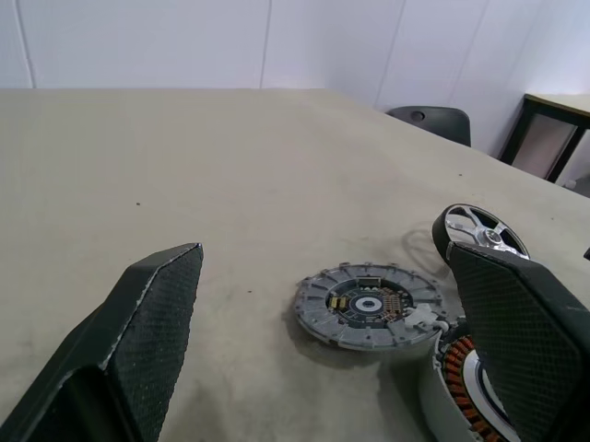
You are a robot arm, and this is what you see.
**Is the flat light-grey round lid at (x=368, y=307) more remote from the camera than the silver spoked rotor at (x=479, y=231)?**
Nope.

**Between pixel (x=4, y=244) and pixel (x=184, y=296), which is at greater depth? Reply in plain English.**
Pixel (x=4, y=244) lies farther out.

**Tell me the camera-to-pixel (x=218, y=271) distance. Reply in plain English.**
The depth is 241 millimetres.

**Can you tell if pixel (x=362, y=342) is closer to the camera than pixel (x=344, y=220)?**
Yep.

